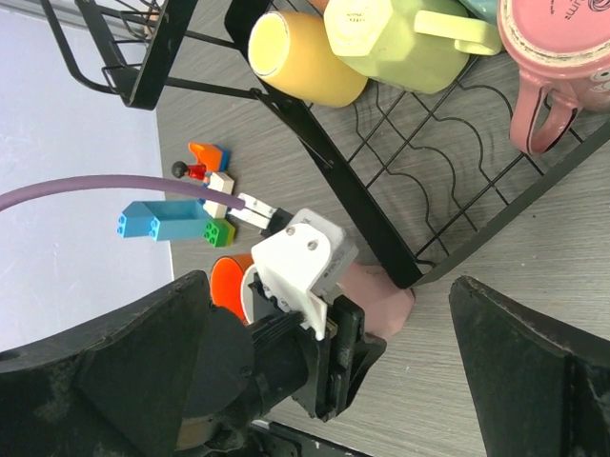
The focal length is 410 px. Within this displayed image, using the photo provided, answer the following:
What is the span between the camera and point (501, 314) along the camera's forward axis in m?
0.100

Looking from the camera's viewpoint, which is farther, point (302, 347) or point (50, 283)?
point (50, 283)

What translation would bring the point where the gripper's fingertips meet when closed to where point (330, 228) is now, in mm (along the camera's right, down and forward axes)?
(6, -20, 93)

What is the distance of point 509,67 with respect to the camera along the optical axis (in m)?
0.332

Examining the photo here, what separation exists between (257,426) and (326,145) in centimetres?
45.4

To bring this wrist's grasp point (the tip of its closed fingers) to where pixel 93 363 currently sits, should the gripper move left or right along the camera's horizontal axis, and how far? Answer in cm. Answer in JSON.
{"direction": "left", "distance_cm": 4.9}

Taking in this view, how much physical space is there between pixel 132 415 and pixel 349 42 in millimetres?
279

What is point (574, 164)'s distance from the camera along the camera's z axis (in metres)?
0.282

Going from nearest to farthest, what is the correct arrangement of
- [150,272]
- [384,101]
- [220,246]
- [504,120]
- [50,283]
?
[504,120], [384,101], [220,246], [50,283], [150,272]

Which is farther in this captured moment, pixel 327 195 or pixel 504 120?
pixel 327 195

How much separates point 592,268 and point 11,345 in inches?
32.48

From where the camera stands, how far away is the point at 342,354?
0.923 feet

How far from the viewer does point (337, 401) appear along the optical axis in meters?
0.296

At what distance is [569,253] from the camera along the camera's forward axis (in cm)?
31.9

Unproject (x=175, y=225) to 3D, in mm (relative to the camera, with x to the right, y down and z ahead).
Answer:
(-182, -5, 603)

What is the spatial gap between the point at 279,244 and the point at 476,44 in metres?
0.205

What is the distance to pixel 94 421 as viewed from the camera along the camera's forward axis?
3.20 inches

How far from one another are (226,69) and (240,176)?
0.168 metres

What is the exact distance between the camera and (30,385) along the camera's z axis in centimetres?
6.5

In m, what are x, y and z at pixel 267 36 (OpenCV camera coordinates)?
(-0.033, -0.173, 0.375)

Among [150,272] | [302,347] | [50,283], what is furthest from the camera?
[150,272]

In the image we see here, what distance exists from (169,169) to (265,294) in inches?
22.49

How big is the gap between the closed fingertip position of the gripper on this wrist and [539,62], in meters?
0.163

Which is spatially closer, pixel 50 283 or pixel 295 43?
pixel 295 43

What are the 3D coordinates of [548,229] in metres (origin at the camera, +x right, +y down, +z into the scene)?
(0.205, 0.001, 0.329)

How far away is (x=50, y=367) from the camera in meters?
0.070

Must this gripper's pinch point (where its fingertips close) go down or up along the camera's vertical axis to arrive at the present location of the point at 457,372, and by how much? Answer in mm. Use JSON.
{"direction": "down", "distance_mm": 124}
